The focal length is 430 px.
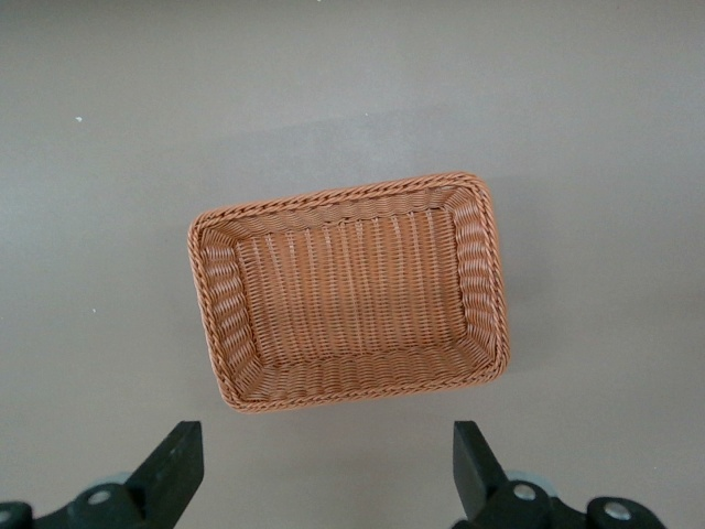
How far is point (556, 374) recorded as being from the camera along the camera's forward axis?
1.812 feet

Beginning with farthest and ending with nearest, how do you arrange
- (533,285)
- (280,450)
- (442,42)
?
(280,450) > (533,285) > (442,42)

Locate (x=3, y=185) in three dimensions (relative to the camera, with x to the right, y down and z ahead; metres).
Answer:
(-0.448, -0.106, 0.539)

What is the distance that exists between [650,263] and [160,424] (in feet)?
2.209

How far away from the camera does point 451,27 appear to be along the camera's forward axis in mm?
497

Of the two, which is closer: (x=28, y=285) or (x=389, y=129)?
(x=389, y=129)

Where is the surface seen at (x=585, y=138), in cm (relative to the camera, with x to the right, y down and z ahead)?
(27.6, -15.8, 51.0)

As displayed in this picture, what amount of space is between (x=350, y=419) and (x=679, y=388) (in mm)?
430

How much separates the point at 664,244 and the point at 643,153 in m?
0.115

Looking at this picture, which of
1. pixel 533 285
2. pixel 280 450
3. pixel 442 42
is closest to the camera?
pixel 442 42

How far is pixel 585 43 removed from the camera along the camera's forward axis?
1.625 feet

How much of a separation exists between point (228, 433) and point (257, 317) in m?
0.170

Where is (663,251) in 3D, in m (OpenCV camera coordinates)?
(0.383, -0.022, 0.526)

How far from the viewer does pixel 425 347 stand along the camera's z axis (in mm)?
545

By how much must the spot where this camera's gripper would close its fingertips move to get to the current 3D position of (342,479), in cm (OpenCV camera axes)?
(-0.9, 22.6, 41.7)

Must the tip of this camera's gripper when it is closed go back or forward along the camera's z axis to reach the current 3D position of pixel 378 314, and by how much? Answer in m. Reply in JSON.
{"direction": "forward", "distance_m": 0.379}

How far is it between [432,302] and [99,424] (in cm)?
48.2

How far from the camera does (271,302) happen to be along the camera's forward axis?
21.49 inches

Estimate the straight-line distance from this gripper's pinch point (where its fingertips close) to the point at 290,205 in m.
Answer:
0.340

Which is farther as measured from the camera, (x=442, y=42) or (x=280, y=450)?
(x=280, y=450)

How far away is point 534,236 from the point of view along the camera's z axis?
0.528 meters

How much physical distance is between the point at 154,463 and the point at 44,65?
0.594m

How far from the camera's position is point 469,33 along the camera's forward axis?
49.7cm

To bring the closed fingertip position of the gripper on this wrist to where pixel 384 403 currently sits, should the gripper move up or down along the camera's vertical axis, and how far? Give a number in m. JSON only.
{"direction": "down", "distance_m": 0.116}

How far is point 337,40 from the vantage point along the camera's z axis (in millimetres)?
503

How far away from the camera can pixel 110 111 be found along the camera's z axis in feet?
1.712
